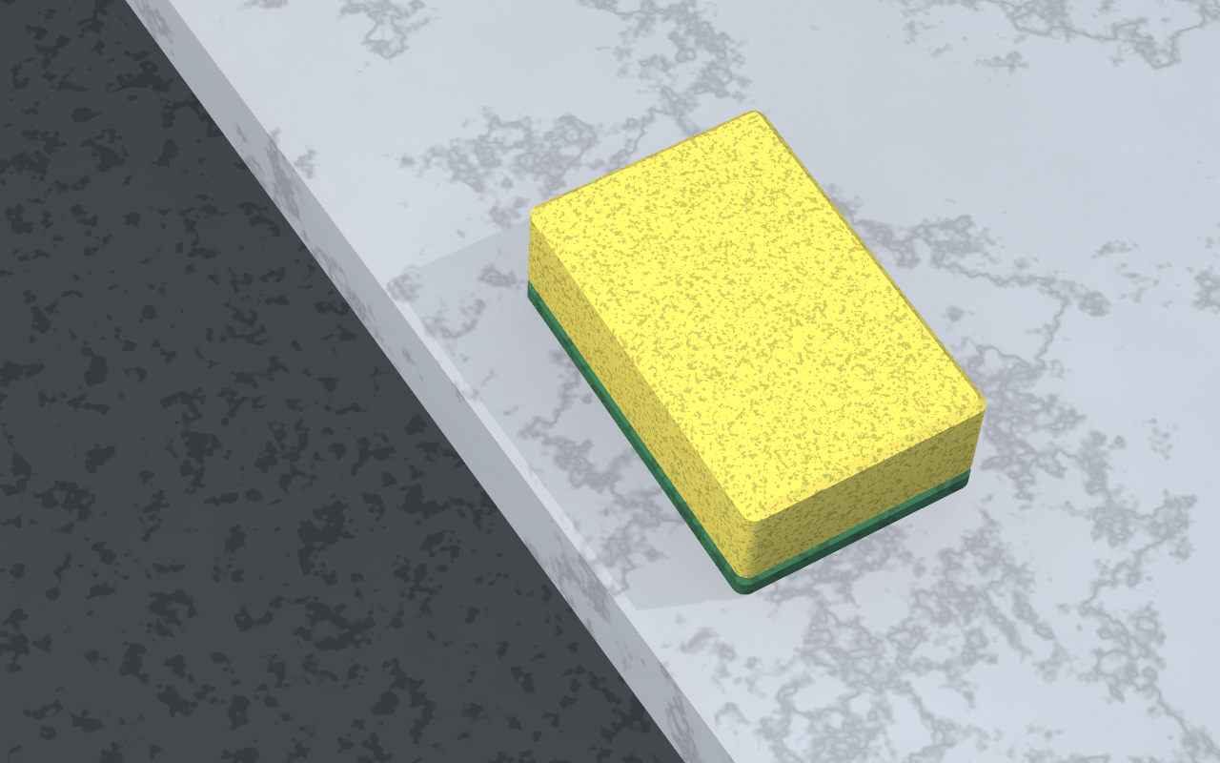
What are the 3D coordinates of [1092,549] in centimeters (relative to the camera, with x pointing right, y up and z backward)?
(10.6, -3.7, -73.8)

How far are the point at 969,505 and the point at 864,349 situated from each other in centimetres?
4.6

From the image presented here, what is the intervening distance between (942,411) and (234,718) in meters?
0.945

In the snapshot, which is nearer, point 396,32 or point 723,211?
point 723,211

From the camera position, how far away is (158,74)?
183.7cm

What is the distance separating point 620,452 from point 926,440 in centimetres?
7.2

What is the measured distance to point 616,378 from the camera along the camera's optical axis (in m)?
0.738

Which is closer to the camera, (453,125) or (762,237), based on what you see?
(762,237)

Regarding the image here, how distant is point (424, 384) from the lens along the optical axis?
778 millimetres

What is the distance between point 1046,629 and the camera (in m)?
0.726

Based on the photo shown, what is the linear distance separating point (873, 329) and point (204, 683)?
94.4 centimetres

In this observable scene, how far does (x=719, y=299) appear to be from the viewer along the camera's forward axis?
73.2 centimetres

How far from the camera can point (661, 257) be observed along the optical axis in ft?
2.419

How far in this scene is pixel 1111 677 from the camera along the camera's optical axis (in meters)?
0.720

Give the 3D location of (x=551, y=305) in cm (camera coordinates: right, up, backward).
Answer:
(-1.3, 1.7, -75.7)

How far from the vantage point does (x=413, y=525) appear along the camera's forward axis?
1.680 m

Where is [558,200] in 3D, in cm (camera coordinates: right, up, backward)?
(-1.1, 4.0, -74.5)

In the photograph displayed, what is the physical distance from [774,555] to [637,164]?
0.096 m

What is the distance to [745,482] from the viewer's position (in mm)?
705

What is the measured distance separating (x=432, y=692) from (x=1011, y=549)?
914mm

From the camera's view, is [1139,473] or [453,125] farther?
[453,125]
